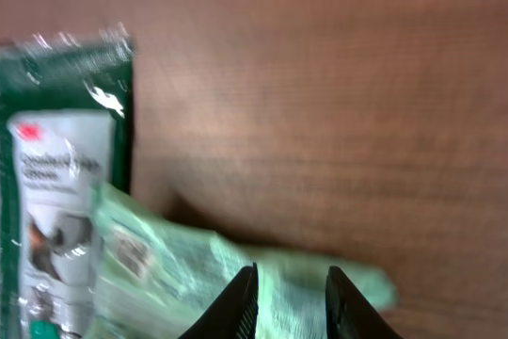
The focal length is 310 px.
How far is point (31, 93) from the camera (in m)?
0.17
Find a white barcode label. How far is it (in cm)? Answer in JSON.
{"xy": [132, 252], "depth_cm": 14.1}
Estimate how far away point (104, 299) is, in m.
0.15
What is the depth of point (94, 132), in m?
0.16
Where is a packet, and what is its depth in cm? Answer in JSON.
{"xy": [169, 265], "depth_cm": 13.5}
